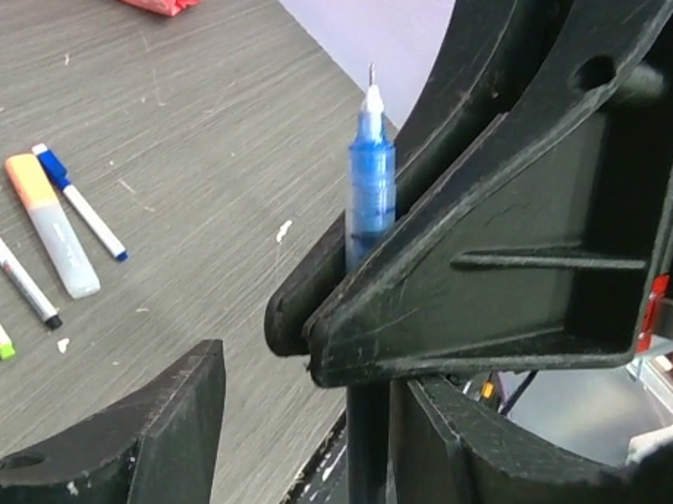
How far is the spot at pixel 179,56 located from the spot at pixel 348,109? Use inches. 8.5 in
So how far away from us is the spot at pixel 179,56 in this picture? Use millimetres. 595 mm
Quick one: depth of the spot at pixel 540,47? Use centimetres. 14.4 cm
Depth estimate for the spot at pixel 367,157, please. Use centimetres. 10.9 cm
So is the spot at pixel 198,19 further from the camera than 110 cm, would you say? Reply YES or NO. NO
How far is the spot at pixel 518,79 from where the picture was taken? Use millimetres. 142 mm
